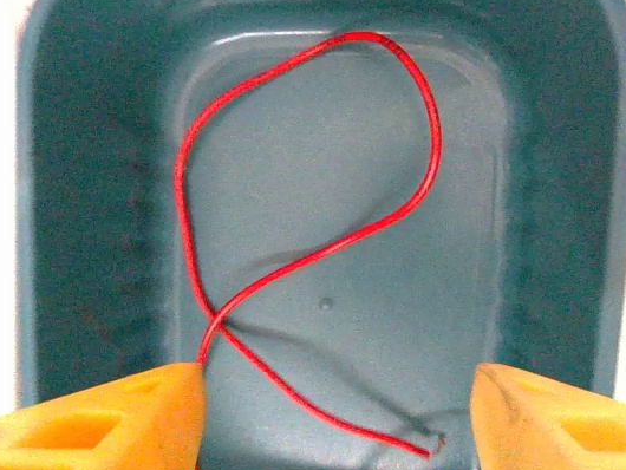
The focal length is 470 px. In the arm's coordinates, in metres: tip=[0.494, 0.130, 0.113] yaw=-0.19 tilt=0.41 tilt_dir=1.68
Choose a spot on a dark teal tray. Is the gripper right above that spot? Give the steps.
Dark teal tray: pixel (506, 268)
Where the gripper would land: (367, 289)
Error right in the picture: about 0.052 m
Error up in the picture: about 0.010 m
Picture right, in the arm's axes = (cos(yaw), sin(yaw)) = (cos(-0.19), sin(-0.19)) = (0.982, -0.189)
Picture up, in the arm's axes = (-sin(yaw), cos(yaw)) = (0.189, 0.982)
Move = error right * picture right + error up * picture up = 0.052 * (0.982, -0.189) + 0.010 * (0.189, 0.982) = (0.053, 0.000) m
Target = tip + move = (0.494, 0.130) + (0.053, 0.000) = (0.547, 0.130) m
Distance to move = sqrt(0.053^2 + 0.000^2) = 0.053 m
Lined up (within 0.02 m)? 0.053 >= 0.02, so no
